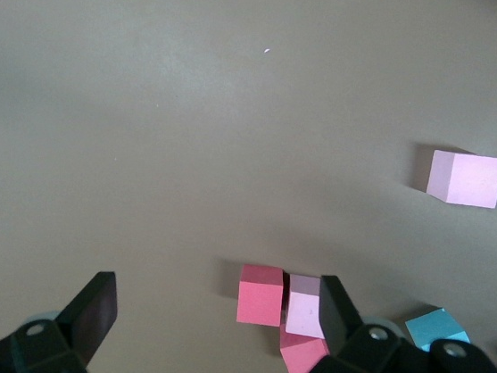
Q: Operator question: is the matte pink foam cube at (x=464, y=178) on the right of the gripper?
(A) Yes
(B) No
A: A
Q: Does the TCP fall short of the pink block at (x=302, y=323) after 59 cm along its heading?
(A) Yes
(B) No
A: B
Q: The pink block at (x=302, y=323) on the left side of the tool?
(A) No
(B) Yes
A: A
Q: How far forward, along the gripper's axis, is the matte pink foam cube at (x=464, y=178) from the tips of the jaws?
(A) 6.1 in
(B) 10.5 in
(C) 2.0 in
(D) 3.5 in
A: B
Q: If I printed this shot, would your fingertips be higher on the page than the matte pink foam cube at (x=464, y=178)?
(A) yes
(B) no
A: B
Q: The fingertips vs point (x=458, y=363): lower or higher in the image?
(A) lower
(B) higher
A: B
